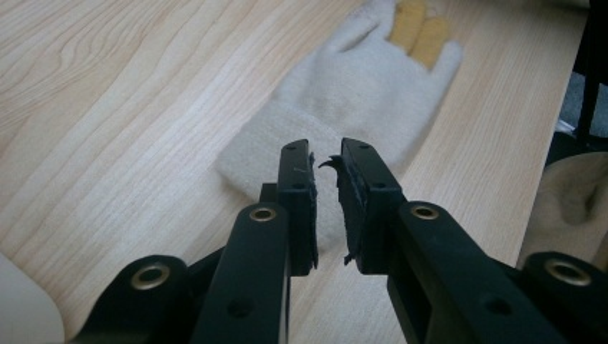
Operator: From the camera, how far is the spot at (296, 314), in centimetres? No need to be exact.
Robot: It's roughly 14 cm from the lens.
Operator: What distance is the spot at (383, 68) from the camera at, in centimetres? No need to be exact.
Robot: It's about 19 cm away.
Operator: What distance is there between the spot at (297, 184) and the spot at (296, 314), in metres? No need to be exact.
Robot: My estimate is 0.09 m.
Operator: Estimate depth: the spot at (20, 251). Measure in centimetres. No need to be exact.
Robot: It's 14 cm away.
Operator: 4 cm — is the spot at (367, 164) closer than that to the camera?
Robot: No.
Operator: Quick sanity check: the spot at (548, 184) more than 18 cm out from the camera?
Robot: Yes.
